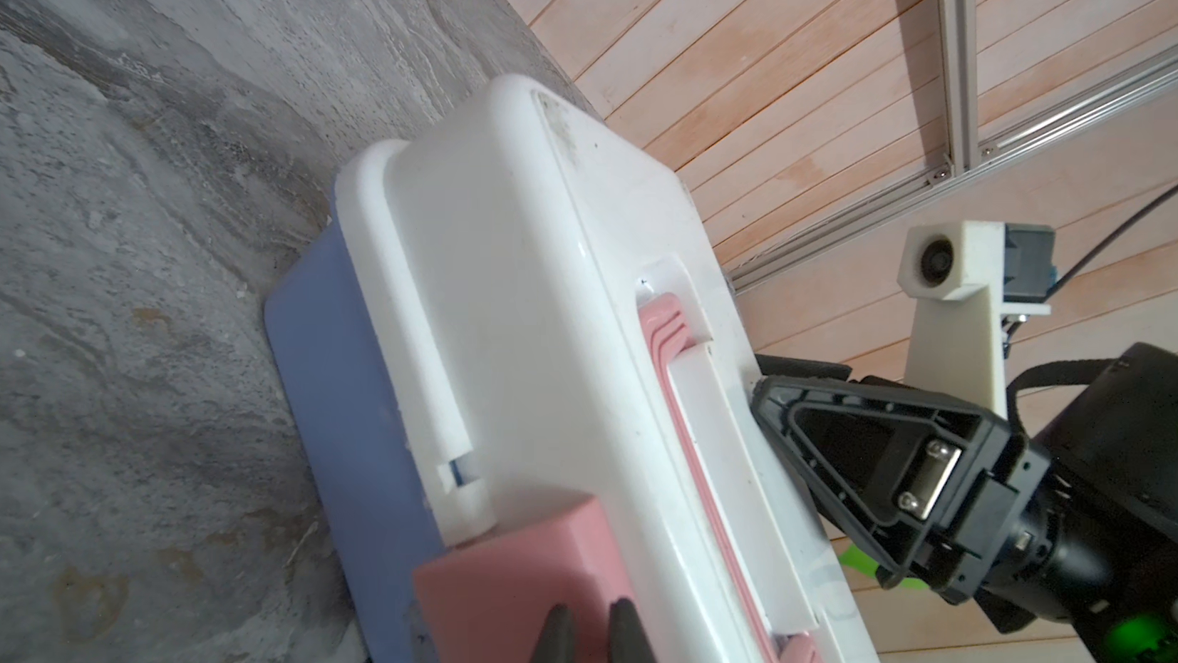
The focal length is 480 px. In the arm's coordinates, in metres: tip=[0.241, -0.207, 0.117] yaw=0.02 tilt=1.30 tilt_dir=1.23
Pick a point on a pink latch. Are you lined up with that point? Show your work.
Pink latch: pixel (506, 582)
Where the gripper would land if it went straight down: (500, 648)
Offset right in the picture ≈ -0.008 m
Offset up in the picture ≈ 0.009 m
Picture right, in the arm's axes = (cos(yaw), sin(yaw)) = (cos(0.02), sin(0.02)) = (1.000, 0.020)
Picture up, in the arm's axes = (-sin(yaw), cos(yaw)) = (-0.020, 1.000)
Move = offset right × picture right + offset up × picture up = -0.008 × (1.000, 0.020) + 0.009 × (-0.020, 1.000) = (-0.008, 0.009) m
New position = tip + move = (0.241, -0.207) + (-0.008, 0.009) = (0.233, -0.198) m
Distance to move = √((-0.008)² + 0.009²) = 0.012 m
Lined up (within 0.02 m)? 0.012 < 0.02, so yes
